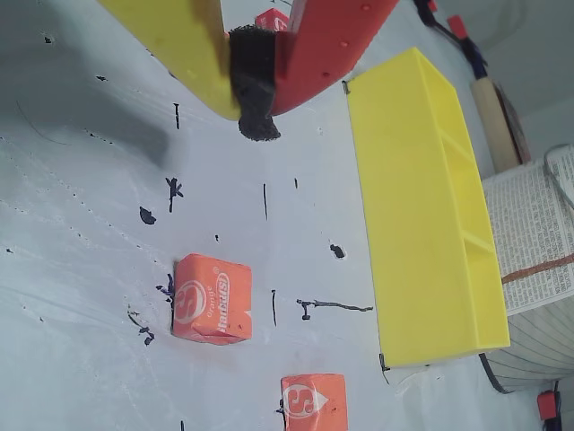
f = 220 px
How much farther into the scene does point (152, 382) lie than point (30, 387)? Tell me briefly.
Something like 28 mm.
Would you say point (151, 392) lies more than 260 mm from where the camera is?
No.
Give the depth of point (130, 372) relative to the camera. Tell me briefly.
Its depth is about 121 mm.
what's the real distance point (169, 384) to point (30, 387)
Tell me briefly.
It comes to 63 mm.
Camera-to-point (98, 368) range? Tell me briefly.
It's roughly 114 mm from the lens.
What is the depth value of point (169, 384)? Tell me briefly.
The depth is 130 mm.
